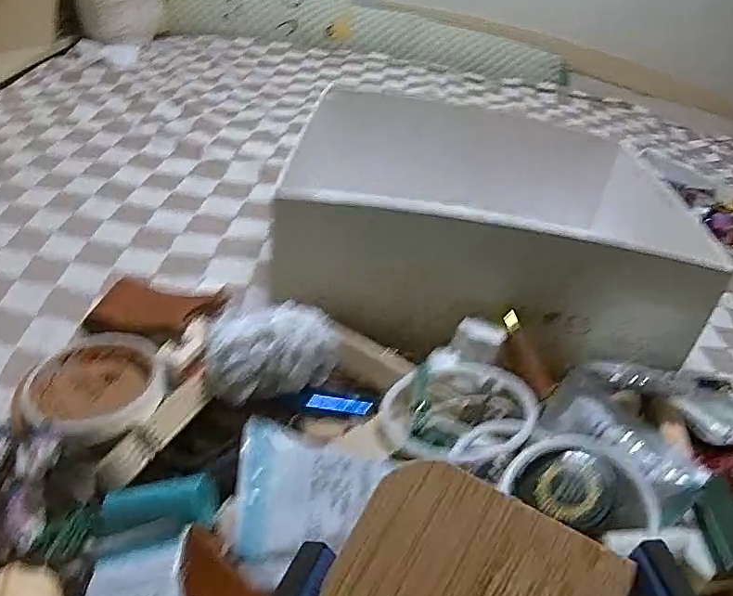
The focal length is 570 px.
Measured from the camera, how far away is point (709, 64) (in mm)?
1231

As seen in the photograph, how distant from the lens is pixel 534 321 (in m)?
0.36

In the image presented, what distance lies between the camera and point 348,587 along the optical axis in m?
0.09

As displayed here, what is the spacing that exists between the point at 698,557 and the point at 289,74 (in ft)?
3.14

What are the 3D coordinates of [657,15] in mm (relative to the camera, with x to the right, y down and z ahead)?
(668, -748, 1174)

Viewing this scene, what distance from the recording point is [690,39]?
3.934 feet

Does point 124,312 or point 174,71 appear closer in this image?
point 124,312

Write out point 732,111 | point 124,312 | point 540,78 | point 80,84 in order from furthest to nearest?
point 732,111
point 540,78
point 80,84
point 124,312

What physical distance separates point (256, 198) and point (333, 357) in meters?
0.30

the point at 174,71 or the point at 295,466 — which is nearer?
the point at 295,466

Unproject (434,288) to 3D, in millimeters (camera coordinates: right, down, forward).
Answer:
(41, -6, 348)

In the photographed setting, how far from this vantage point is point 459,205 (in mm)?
591

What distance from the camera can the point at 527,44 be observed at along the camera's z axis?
1.25m

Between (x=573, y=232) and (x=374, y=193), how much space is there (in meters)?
0.30

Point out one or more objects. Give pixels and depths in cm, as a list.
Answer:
- checkered bedspread [20, 161]: 56.8 cm

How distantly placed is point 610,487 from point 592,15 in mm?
1306

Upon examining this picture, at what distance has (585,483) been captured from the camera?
247 mm

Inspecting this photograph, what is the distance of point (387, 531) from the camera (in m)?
0.10
